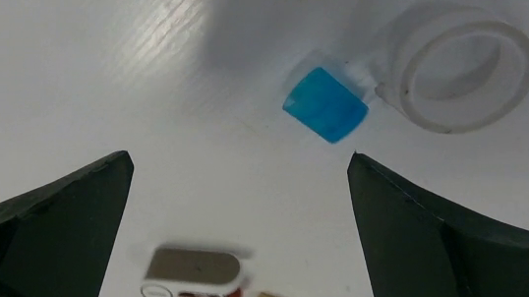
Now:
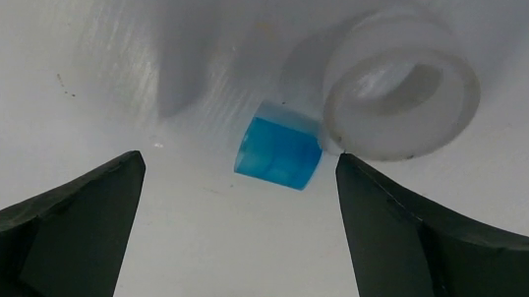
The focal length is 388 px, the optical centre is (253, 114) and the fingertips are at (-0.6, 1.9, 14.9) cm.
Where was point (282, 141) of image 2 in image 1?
[333, 95]
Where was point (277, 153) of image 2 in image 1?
[329, 103]
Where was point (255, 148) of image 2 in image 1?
[307, 95]
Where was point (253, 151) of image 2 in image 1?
[305, 97]
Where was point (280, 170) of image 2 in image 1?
[322, 121]
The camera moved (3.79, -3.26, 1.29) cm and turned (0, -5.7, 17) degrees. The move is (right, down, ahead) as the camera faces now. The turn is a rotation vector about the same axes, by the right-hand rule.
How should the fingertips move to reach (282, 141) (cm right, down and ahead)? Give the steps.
In image 1: (333, 95)
Lens distortion: small
Without the rotation = (333, 95) rotated by (0, 5.7, -17) degrees = (364, 66)
Shift in x = 364 − 282 = 82 px
Pixels from centre = 364 − 253 = 111 px
Depth = (focal length × move right − pixels from centre × move ahead) / shift = (388 × 3.79 − 111 × 1.29) / 82 = (1470.52 − 143.19) / 82 = 1327.33 / 82 = 16.2 cm
Right of the camera = (x − centre x) × depth / focal length = (282 − 253) × 16.2 / 388 = 1.2 cm
Down from the camera = (y − centre y) × depth / focal length = (141 − 114) × 16.2 / 388 = 1.1 cm
From the fingertips = (right, down, depth) − fingertips = (1.2, 1.1, 16.2) − (-0.6, 1.9, 14.9) = (1.8, -0.8, 1.3) cm
Between the fingers? maybe
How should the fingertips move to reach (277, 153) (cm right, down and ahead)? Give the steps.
In image 1: (329, 103)
Lens distortion: small
Without the rotation = (329, 103) rotated by (0, 5.7, -17) degrees = (363, 75)
Shift in x = 363 − 277 = 86 px
Pixels from centre = 363 − 253 = 110 px
Depth = (focal length × move right − pixels from centre × move ahead) / shift = (388 × 3.79 − 110 × 1.29) / 86 = (1470.52 − 141.9) / 86 = 1328.62 / 86 = 15.4 cm
Right of the camera = (x − centre x) × depth / focal length = (277 − 253) × 15.4 / 388 = 1.0 cm
Down from the camera = (y − centre y) × depth / focal length = (153 − 114) × 15.4 / 388 = 1.5 cm
From the fingertips = (right, down, depth) − fingertips = (1.0, 1.5, 15.4) − (-0.6, 1.9, 14.9) = (1.6, -0.4, 0.5) cm
Between the fingers? maybe
